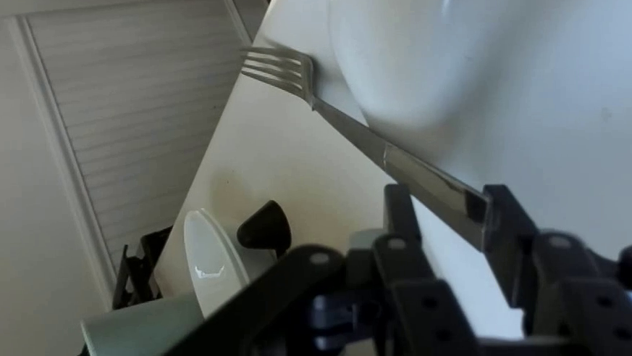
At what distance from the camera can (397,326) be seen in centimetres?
9.4

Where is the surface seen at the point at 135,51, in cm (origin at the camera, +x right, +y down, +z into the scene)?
(-68.1, -47.7, 203.9)

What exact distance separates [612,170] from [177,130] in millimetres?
1906

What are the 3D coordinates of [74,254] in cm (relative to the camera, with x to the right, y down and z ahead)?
(-75.0, 23.6, 171.7)

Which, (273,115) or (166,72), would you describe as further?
(166,72)

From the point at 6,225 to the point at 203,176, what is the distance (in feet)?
4.695

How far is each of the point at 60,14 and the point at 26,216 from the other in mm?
768

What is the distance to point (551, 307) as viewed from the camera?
109 millimetres

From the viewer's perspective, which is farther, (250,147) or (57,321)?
(57,321)

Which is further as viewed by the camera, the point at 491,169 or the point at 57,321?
the point at 57,321

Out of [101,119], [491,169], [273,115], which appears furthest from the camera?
[101,119]

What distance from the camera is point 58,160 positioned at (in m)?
1.800

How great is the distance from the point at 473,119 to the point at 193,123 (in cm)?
191.3

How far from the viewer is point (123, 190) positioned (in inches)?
72.38

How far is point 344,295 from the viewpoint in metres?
0.119

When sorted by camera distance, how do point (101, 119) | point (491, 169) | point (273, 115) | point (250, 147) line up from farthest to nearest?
point (101, 119) > point (250, 147) > point (273, 115) > point (491, 169)

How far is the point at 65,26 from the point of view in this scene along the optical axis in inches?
77.64

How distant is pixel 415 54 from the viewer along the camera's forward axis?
195 millimetres

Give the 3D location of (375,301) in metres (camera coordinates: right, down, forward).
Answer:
(0.013, 0.027, 0.119)

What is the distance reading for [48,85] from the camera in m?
1.871

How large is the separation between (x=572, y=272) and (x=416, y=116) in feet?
0.338

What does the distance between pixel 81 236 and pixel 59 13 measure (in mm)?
840

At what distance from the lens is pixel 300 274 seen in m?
0.115
